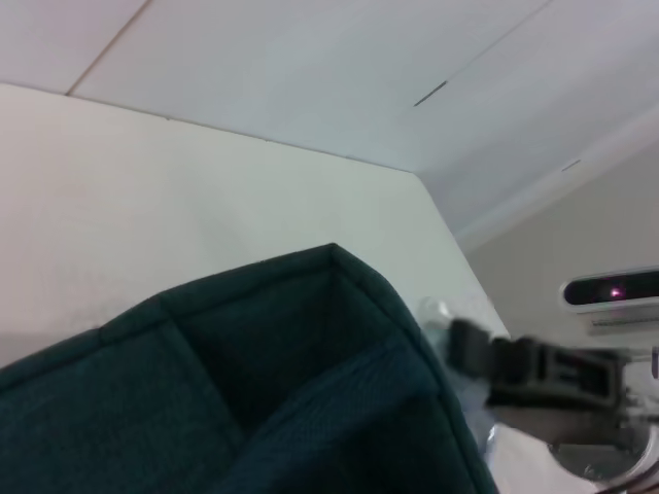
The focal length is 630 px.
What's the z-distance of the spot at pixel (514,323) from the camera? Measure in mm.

1513 millimeters

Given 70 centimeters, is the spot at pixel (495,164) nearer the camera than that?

no

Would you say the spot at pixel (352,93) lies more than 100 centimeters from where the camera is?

no

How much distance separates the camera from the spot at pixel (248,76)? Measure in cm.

49.9 centimeters

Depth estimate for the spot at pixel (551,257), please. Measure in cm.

148.9 centimeters

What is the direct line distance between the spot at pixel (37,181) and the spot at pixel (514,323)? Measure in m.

1.323 meters

